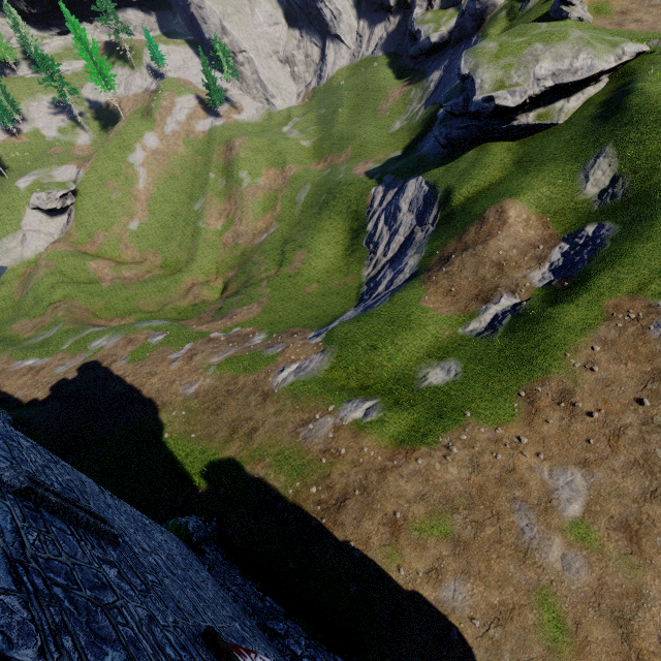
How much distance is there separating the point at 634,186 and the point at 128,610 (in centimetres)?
3085

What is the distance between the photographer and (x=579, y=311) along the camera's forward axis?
1772 centimetres

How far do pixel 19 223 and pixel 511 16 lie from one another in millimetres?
75832

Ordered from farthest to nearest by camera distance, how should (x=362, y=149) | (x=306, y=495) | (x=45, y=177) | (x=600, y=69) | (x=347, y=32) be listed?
(x=347, y=32)
(x=45, y=177)
(x=362, y=149)
(x=600, y=69)
(x=306, y=495)

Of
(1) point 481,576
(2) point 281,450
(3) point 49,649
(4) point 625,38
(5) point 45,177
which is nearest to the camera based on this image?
(3) point 49,649

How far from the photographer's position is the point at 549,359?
16.8 meters

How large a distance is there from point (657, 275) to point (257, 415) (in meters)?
23.4

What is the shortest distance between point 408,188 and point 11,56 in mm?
86766

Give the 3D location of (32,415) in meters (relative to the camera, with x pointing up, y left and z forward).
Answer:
(-6.25, 21.85, 24.23)

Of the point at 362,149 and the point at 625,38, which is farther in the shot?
the point at 362,149

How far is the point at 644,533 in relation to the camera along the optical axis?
11.8m

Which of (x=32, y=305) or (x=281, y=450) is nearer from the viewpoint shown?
(x=281, y=450)

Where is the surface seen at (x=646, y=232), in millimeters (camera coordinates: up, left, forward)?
(5459, -17647, 18484)

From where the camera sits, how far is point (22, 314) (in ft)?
145

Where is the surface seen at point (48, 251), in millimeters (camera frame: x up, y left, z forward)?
(11938, 42681, 49938)

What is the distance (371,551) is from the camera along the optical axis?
43.3 feet

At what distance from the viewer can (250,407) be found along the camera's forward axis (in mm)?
22078

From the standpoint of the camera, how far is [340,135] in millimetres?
56094

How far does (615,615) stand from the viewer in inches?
415

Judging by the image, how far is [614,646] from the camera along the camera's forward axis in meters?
10.1

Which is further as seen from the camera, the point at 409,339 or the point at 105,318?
the point at 105,318

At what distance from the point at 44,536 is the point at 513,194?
3090 cm

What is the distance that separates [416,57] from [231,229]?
140 ft
